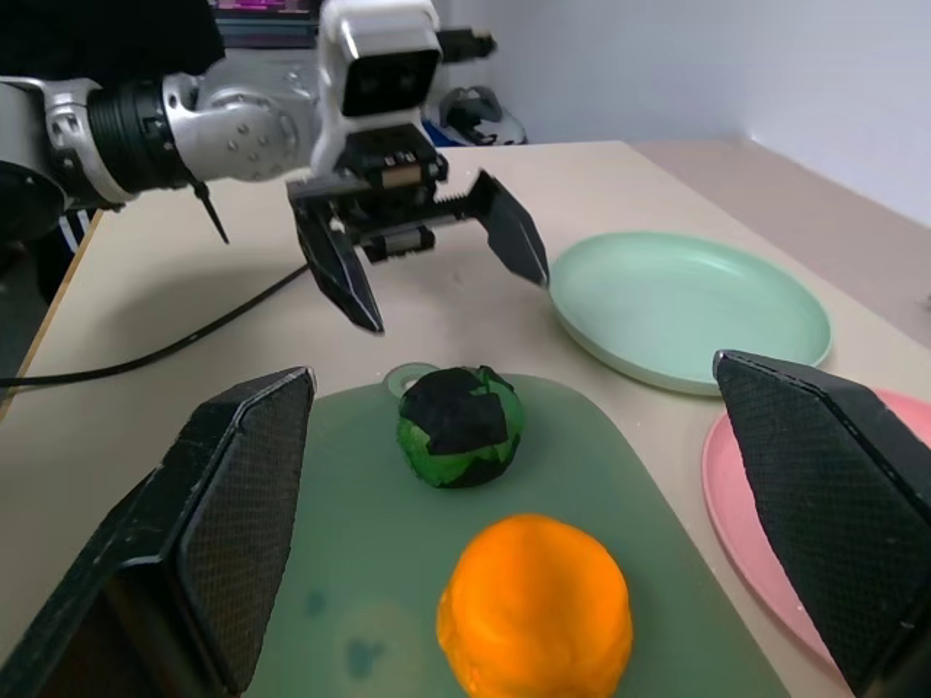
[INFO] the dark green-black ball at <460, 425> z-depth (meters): 0.266
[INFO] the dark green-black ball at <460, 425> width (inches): 2.4
